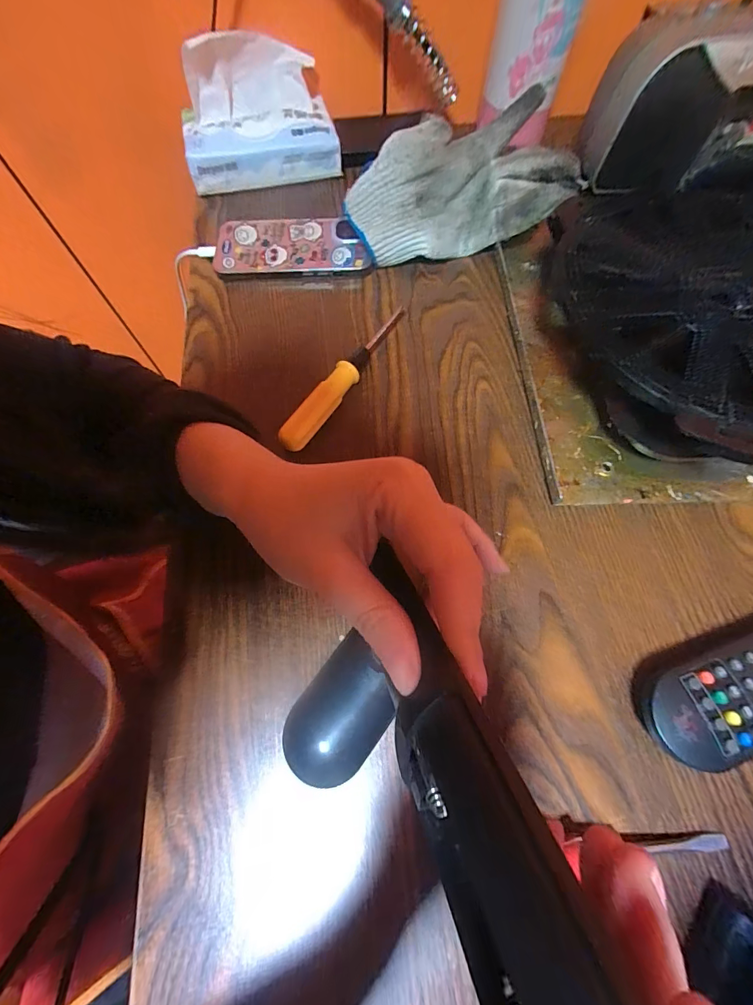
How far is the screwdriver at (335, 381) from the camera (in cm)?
29.7
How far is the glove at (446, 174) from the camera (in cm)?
33.9
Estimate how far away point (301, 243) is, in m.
0.340
